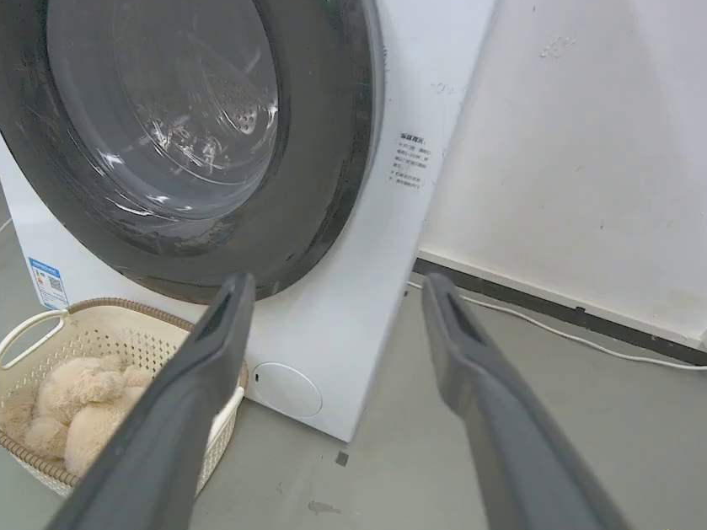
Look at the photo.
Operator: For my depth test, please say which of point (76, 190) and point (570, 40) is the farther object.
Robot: point (570, 40)
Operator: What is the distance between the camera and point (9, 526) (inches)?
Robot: The camera is 18.2 inches from point (9, 526).
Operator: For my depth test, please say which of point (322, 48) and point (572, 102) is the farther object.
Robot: It would be point (572, 102).
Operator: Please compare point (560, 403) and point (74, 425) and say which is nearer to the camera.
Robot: Point (74, 425) is the nearer one.
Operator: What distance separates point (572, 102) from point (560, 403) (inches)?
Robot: My estimate is 21.9 inches.
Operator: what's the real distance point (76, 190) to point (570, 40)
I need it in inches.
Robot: Best guess: 31.8 inches.
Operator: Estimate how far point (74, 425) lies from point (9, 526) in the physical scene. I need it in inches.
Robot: roughly 5.7 inches
